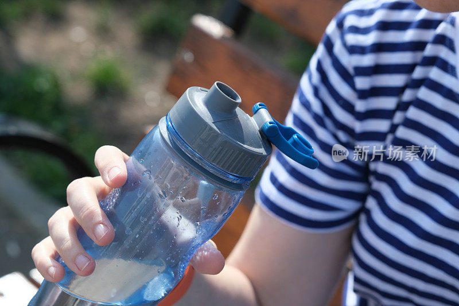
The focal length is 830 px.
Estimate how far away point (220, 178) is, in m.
0.488
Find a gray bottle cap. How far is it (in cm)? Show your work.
Pixel: (220, 130)
Edges: (182, 95), (260, 166)
Size in pixels = √((260 − 182)² + (166 − 95)²) = 105 px
Real size ≈ 6.1 cm
Depth = focal length × real size / size in pixels = 830 × 6.1 / 105 = 48.2 cm
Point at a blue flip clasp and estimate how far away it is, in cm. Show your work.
Pixel: (284, 137)
Edges: (252, 108), (316, 167)
Size in pixels = √((316 − 252)² + (167 − 108)²) = 87 px
Real size ≈ 5.2 cm
Depth = focal length × real size / size in pixels = 830 × 5.2 / 87 = 49.6 cm
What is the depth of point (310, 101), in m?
0.642
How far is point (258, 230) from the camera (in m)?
0.654
